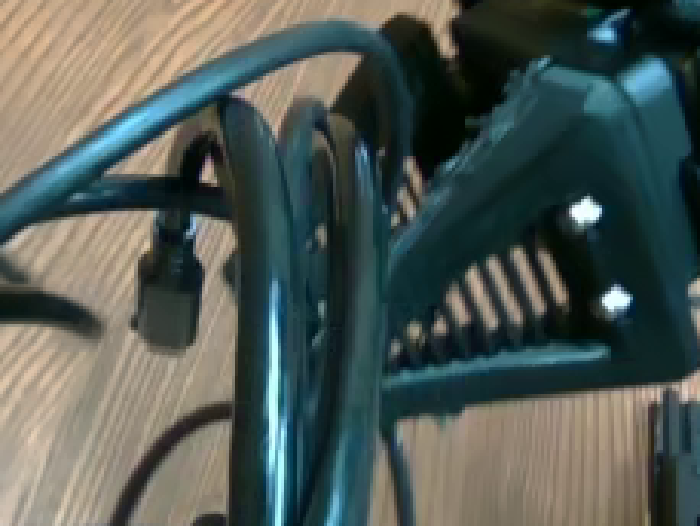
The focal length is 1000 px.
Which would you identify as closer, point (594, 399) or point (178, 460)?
point (178, 460)

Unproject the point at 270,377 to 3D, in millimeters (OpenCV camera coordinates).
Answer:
(-7, 10, 87)

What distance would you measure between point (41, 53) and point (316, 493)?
0.53 m

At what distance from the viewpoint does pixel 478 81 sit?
0.745 ft

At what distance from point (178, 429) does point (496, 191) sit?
11.81 inches

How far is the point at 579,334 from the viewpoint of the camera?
0.664ft

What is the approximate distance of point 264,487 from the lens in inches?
3.24

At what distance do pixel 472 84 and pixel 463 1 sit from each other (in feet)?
0.09

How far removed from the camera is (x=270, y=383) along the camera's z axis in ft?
0.29

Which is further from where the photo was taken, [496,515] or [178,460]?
[496,515]

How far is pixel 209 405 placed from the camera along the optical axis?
1.527 feet

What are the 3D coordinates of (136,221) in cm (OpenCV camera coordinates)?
(-11.3, -2.2, 51.7)

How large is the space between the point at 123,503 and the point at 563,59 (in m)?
0.30

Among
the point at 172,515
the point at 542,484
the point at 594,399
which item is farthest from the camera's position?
the point at 594,399

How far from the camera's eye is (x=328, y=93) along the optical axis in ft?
2.12

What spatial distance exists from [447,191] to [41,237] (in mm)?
343

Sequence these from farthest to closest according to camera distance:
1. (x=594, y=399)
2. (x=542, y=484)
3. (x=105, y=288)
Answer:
1. (x=594, y=399)
2. (x=542, y=484)
3. (x=105, y=288)

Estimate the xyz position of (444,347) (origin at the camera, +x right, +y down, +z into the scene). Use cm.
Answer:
(1.9, 1.7, 20.2)

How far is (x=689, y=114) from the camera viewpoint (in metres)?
0.18

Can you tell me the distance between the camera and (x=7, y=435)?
1.355 ft

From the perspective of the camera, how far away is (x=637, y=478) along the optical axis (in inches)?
21.72

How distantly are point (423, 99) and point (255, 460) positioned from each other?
0.531ft

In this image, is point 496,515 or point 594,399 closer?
point 496,515
